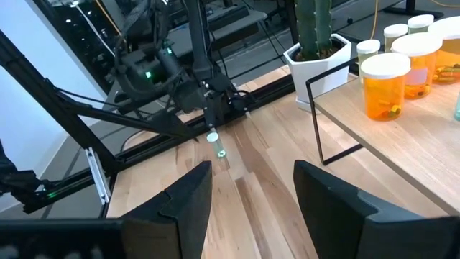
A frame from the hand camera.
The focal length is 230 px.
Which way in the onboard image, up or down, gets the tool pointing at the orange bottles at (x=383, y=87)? up
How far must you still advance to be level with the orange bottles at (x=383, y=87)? 0.151 m
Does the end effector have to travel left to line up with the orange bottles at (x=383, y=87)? no
